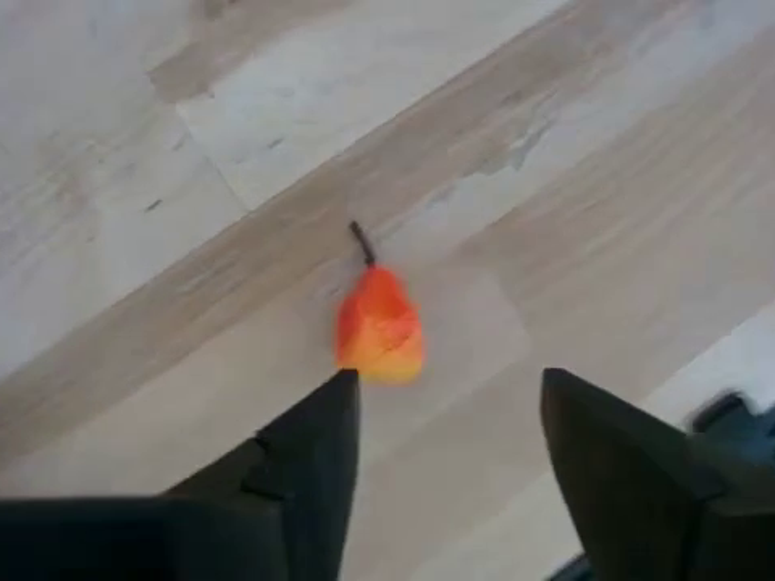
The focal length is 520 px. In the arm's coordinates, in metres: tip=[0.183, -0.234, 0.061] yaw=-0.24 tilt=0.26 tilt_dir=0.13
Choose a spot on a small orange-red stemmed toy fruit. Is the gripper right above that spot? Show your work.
Small orange-red stemmed toy fruit: at (380, 346)
Where the gripper would land: (389, 313)
Error right in the picture: about -0.004 m
Error up in the picture: about -0.009 m
Picture right, in the arm's axes = (cos(yaw), sin(yaw)) = (cos(-0.24), sin(-0.24)) = (0.971, -0.238)
Picture up, in the arm's axes = (-sin(yaw), cos(yaw)) = (0.238, 0.971)
Move = error right * picture right + error up * picture up = -0.004 * (0.971, -0.238) + (-0.009) * (0.238, 0.971) = (-0.006, -0.008) m
New position = tip + move = (0.183, -0.234) + (-0.006, -0.008) = (0.177, -0.242) m
Distance to move = sqrt((-0.006)^2 + (-0.008)^2) = 0.010 m
Lined up (within 0.02 m)? 0.010 < 0.02, so yes
